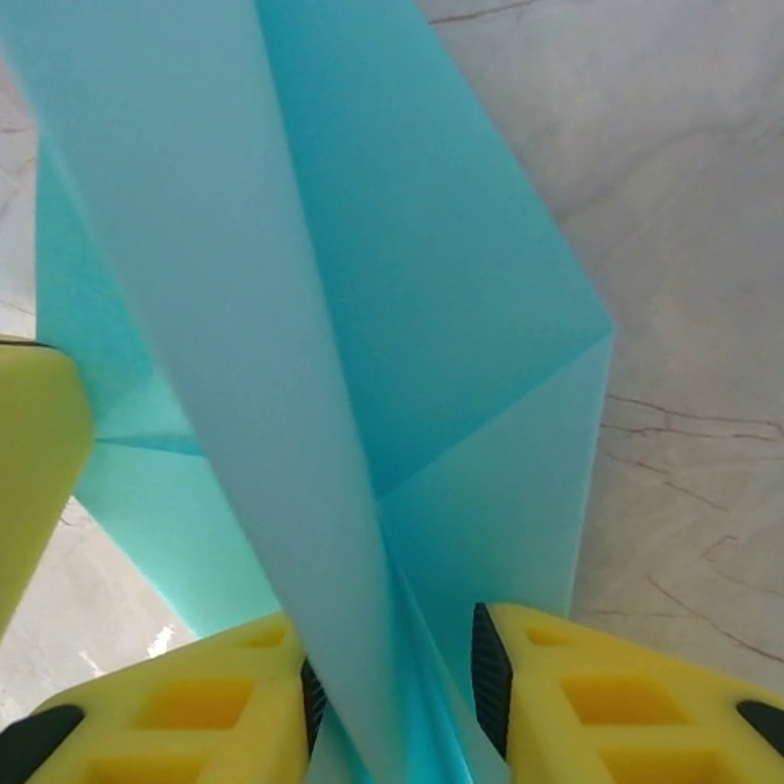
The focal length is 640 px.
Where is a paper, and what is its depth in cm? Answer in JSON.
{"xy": [374, 325], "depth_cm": 9.4}
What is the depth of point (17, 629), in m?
0.181
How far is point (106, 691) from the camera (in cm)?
6.6
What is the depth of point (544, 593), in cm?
9.4
